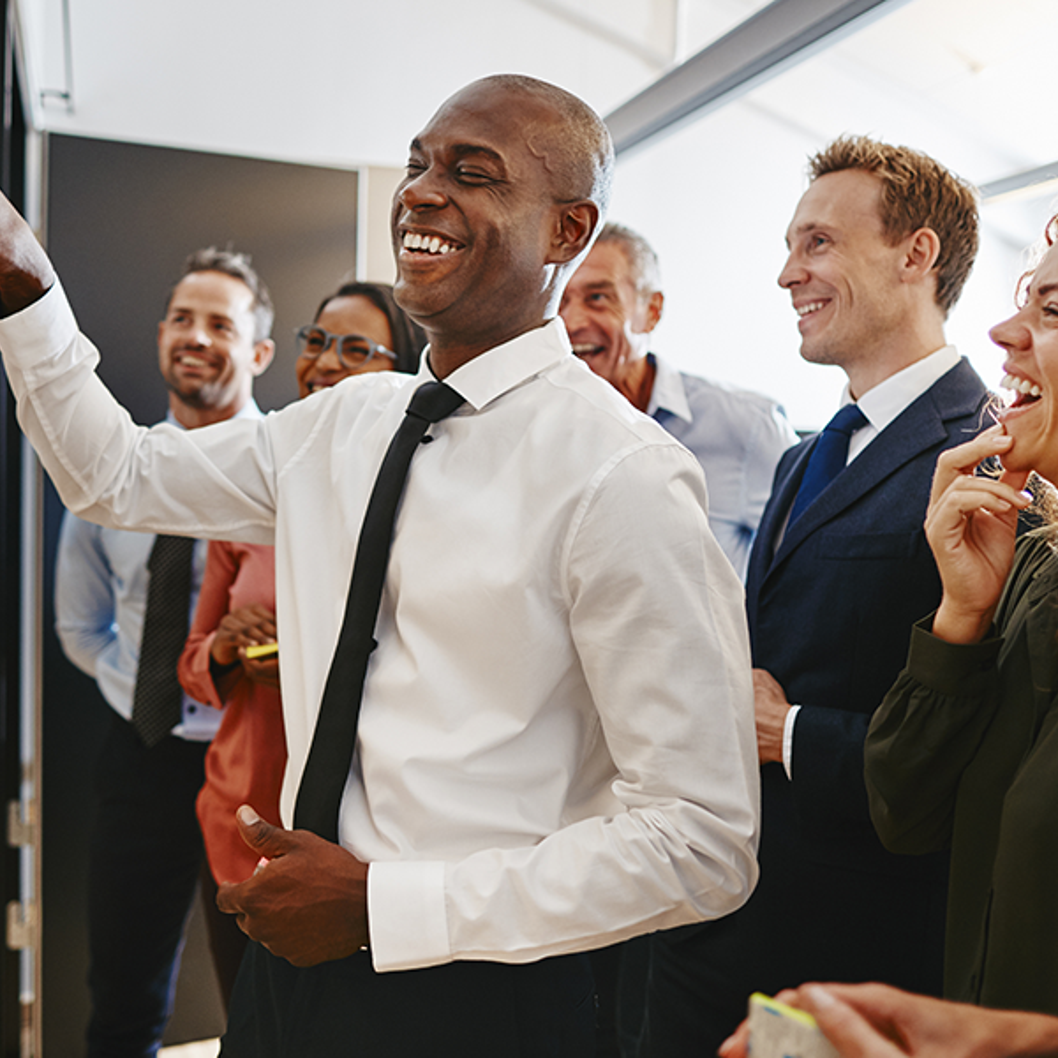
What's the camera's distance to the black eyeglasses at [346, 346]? About 192.8 cm from the camera.
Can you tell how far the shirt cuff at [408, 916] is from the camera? Roughly 103.8 cm from the viewpoint.
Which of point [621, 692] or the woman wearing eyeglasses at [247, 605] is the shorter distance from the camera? I'd say point [621, 692].
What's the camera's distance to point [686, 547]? Close to 106.5 cm.
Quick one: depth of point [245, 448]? About 130.4 cm.
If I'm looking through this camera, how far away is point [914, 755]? Close to 117.7 cm.
